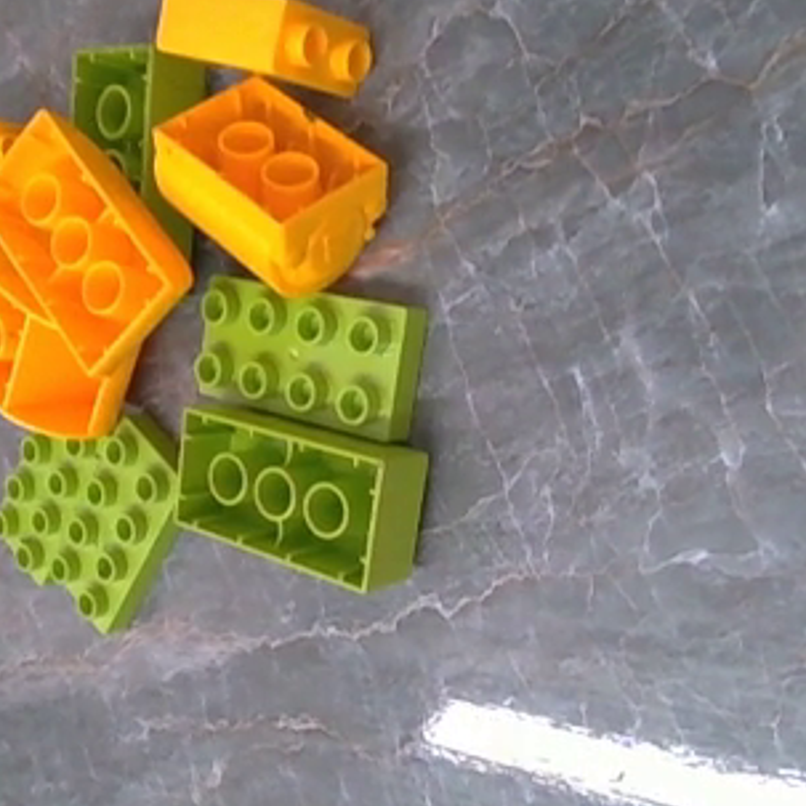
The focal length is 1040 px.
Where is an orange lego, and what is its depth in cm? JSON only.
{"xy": [259, 33], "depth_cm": 22.4}
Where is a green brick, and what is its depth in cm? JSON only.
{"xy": [323, 501], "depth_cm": 25.0}
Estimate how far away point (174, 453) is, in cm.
30.0
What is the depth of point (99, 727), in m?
0.348
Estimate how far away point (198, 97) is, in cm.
26.9
